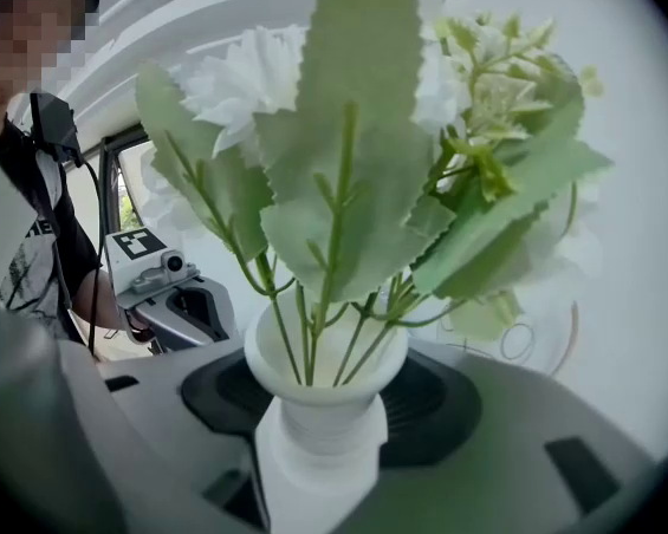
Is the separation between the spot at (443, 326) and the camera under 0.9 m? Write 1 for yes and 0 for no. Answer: 1
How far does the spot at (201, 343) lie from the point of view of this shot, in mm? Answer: Looks like 112 mm.
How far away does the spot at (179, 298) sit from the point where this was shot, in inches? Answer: Depth: 6 in.
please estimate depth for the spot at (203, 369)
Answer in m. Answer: The spot at (203, 369) sits about 0.05 m away.
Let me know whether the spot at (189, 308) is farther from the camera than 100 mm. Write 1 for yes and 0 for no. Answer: 1
